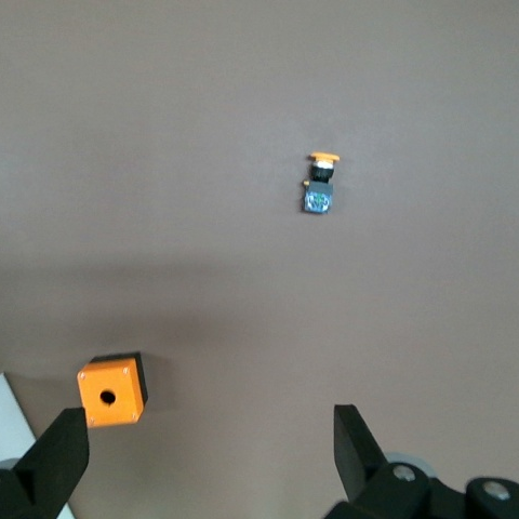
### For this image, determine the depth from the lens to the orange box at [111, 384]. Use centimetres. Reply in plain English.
Around 56.3 centimetres.

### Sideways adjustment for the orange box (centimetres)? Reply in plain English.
It comes to 15.6 centimetres to the left.

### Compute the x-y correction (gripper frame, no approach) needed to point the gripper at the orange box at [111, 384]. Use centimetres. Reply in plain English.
It's 15.6 centimetres to the left and 15.2 centimetres down.

